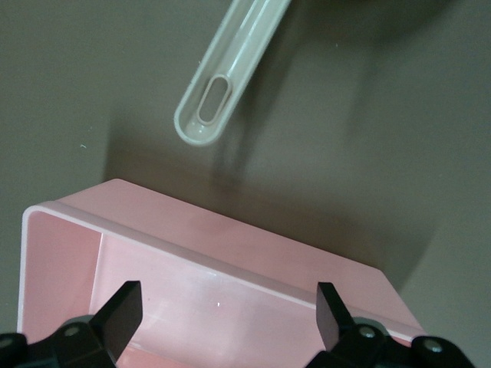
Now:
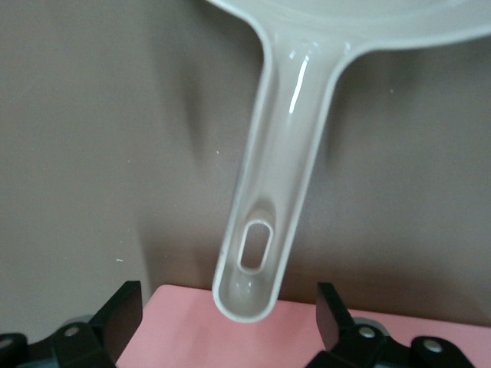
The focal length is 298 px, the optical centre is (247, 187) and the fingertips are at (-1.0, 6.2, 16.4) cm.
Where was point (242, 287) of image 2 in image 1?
[196, 127]
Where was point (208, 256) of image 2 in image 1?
[164, 157]
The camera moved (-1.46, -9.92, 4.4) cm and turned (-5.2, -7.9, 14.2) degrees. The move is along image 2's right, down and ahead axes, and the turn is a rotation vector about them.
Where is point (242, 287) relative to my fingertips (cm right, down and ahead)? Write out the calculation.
Match in image 1: (196, 127)
Lens distortion: small
With the camera's turn undone = (196, 127) rotated by (5.2, 7.9, -14.2) degrees = (220, 109)
Disparity in y = 109 - 287 = -178 px
Pixels from centre = 109 - 187 = -78 px
Depth = (focal length * move down - pixels from centre * move ahead) / disparity = (298 * (-9.92) - (-78) * 4.4) / (-178) = (-2956.16 - (-343.2)) / (-178) = -2612.96 / (-178) = 14.7 cm
Right of the camera = (x - centre x) * depth / focal length = (242 - 247) * 14.7 / 298 = -0.2 cm
Down from the camera = (y - centre y) * depth / focal length = (287 - 187) * 14.7 / 298 = 4.9 cm
Offset = (right, down, depth) - fingertips = (-0.2, 4.9, 14.7) - (-1.0, 6.2, 16.4) = (0.8, -1.3, -1.7) cm
Would the fingertips close on that exact spot? maybe
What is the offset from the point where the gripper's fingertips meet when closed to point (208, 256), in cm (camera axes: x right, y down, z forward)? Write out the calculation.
Match in image 1: (164, 157)
Lens distortion: small
With the camera's turn undone = (164, 157) rotated by (5.2, 7.9, -14.2) degrees = (198, 147)
Disparity in y = 147 - 256 = -109 px
Pixels from centre = 147 - 187 = -40 px
Depth = (focal length * move down - pixels from centre * move ahead) / disparity = (298 * (-9.92) - (-40) * 4.4) / (-109) = (-2956.16 - (-176)) / (-109) = -2780.16 / (-109) = 25.5 cm
Right of the camera = (x - centre x) * depth / focal length = (208 - 247) * 25.5 / 298 = -3.3 cm
Down from the camera = (y - centre y) * depth / focal length = (256 - 187) * 25.5 / 298 = 5.9 cm
Offset = (right, down, depth) - fingertips = (-3.3, 5.9, 25.5) - (-1.0, 6.2, 16.4) = (-2.3, -0.3, 9.1) cm
Would the fingertips close on that exact spot? no
